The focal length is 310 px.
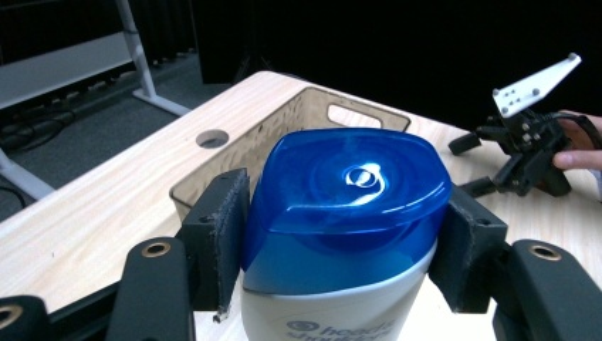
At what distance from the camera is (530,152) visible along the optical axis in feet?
1.15

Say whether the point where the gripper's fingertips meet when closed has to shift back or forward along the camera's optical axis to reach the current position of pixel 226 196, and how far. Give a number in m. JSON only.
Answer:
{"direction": "back", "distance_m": 0.033}

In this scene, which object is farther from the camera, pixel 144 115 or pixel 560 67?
pixel 144 115

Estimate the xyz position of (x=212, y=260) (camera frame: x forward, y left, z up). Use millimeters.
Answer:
(71, 20, -21)

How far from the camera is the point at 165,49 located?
2159 mm

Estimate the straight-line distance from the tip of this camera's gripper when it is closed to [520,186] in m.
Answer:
0.33

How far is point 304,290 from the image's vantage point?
0.249 feet

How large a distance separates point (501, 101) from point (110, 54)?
5.800 feet

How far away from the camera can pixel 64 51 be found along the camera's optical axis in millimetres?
1388

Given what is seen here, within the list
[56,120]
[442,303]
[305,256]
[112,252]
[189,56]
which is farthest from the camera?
[189,56]

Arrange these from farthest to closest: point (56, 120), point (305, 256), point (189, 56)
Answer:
point (189, 56), point (56, 120), point (305, 256)

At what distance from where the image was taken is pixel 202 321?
271mm

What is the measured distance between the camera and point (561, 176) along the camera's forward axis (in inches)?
15.38

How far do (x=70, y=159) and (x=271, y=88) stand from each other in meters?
1.27

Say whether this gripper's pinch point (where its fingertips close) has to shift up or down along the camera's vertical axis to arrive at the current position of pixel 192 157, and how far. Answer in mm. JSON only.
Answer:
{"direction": "up", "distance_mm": 27}

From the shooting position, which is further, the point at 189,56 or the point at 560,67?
the point at 189,56

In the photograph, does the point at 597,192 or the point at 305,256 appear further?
the point at 597,192

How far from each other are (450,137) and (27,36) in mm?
1777

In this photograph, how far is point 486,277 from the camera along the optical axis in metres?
0.07

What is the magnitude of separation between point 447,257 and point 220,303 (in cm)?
5.9

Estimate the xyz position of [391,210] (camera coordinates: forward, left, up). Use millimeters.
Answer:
(69, -20, -9)

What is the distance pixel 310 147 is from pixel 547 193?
468 mm

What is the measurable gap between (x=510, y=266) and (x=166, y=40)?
2475 mm

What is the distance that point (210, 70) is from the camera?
1.74 meters

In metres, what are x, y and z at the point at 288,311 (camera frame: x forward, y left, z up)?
(0.080, 0.003, -0.037)

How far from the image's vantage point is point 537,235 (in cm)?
36.2

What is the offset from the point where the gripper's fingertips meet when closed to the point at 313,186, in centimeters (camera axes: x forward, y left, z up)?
(-3.9, 0.7, 0.4)
